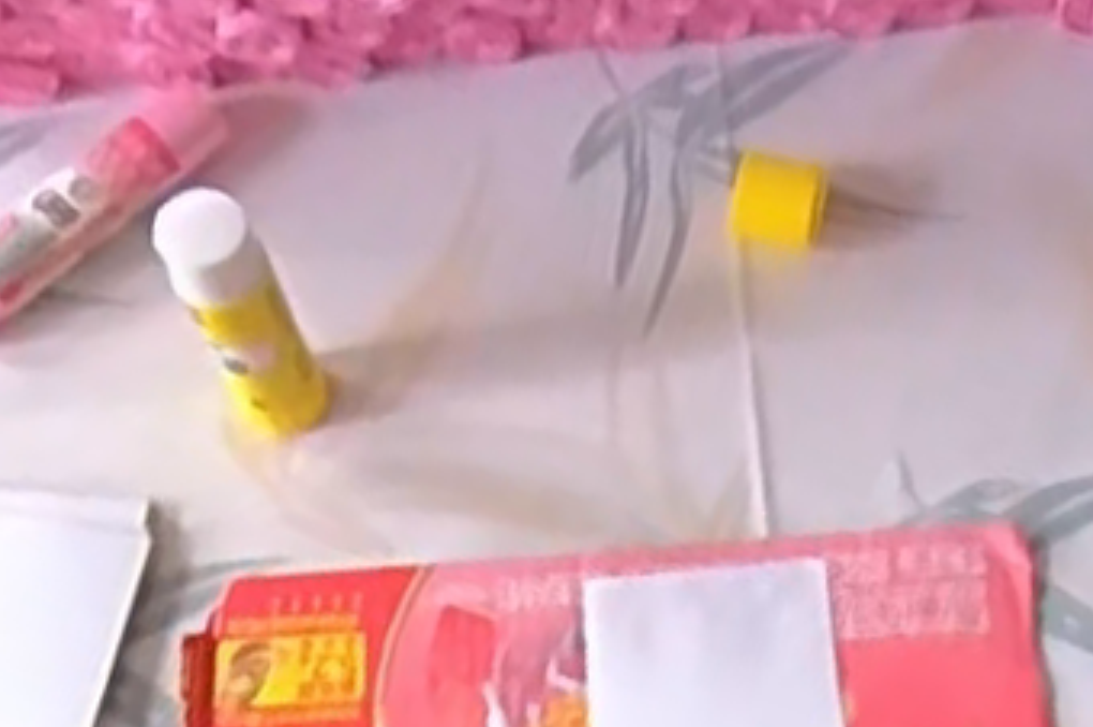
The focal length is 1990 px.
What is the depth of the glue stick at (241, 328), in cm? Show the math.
Endpoints: (180, 192), (300, 433)
True span ≈ 8.7 cm
Span in pixels = √((300 − 180)² + (433 − 192)²) = 269 px
Distance = focal length × true span / span in pixels = 1990 × 8.7 / 269 = 64.4 cm
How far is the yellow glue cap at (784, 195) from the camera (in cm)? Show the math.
Endpoints: (730, 193), (825, 212)
True span ≈ 3.5 cm
Span in pixels = √((825 − 730)² + (212 − 193)²) = 97 px
Distance = focal length × true span / span in pixels = 1990 × 3.5 / 97 = 71.8 cm
